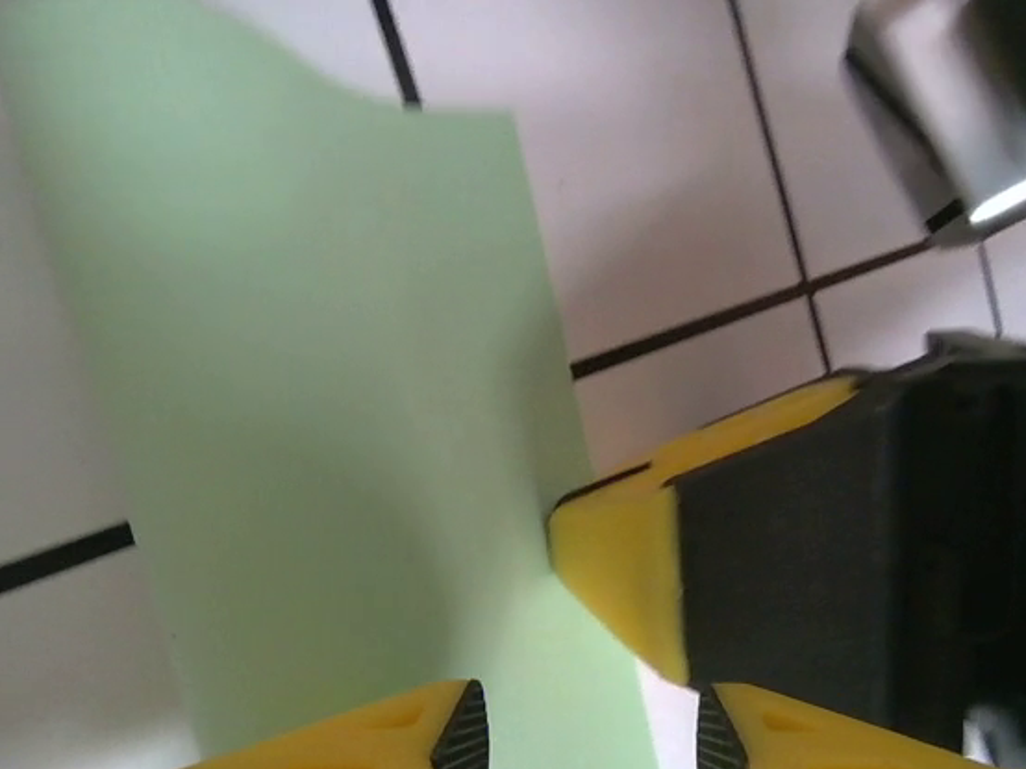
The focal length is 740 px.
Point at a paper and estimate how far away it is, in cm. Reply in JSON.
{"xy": [326, 408], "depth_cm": 12.7}
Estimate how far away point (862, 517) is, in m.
0.109
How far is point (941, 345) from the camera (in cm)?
14.7
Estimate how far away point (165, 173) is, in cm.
11.4
